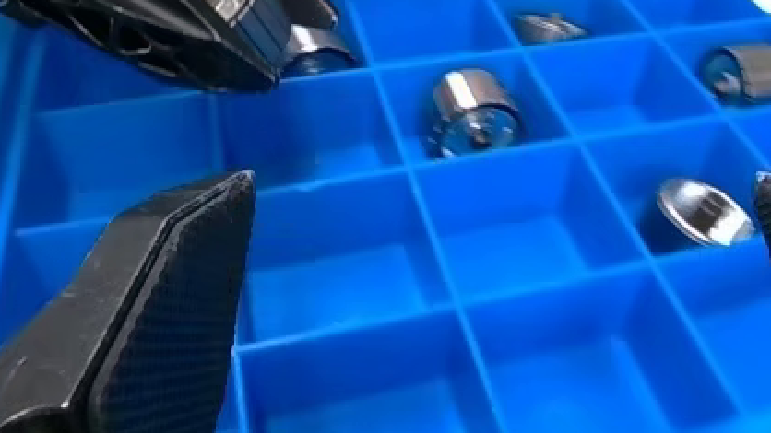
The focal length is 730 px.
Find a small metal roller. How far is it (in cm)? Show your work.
Pixel: (476, 115)
Endpoints: (434, 117), (514, 103)
Size in the image = √((514 − 434)² + (117 − 103)²) = 81 px
True size ≈ 2.6 cm
Distance = focal length × true size / size in the image = 730 × 2.6 / 81 = 23.4 cm
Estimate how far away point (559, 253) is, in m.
0.229
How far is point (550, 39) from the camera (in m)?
0.279
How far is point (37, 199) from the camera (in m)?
0.205
